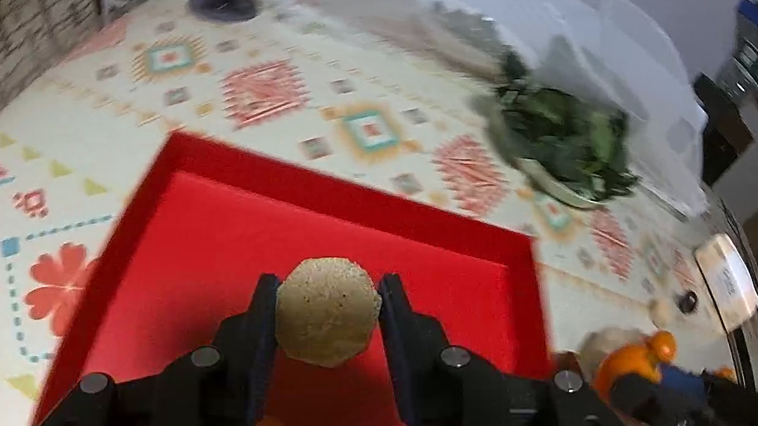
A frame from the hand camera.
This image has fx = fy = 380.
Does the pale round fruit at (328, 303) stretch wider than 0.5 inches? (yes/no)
yes
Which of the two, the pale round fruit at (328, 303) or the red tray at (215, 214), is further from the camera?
red tray
